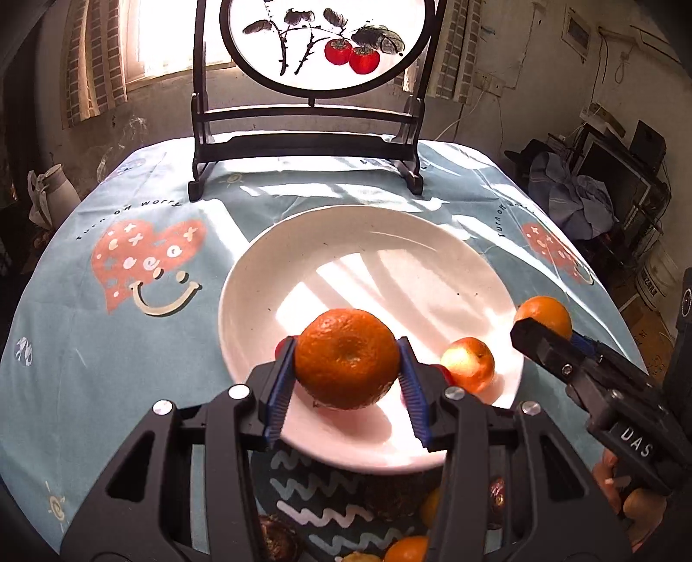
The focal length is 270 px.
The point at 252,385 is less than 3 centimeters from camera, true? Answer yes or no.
No

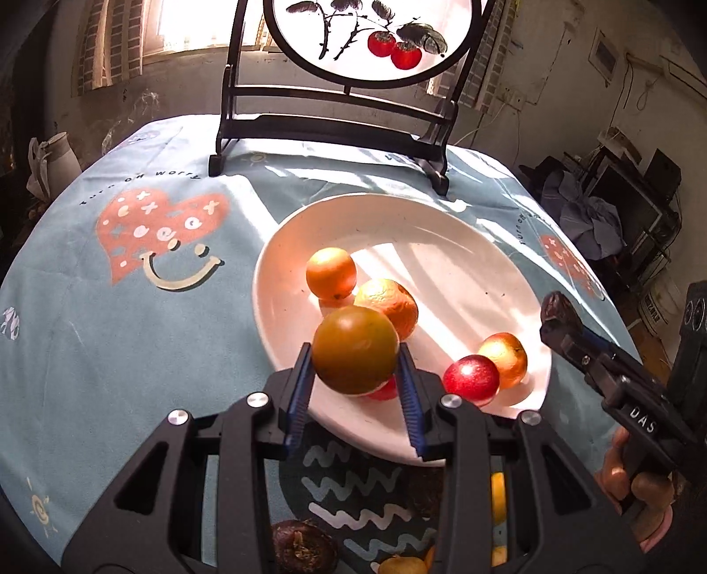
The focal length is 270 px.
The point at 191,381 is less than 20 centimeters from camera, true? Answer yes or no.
Yes

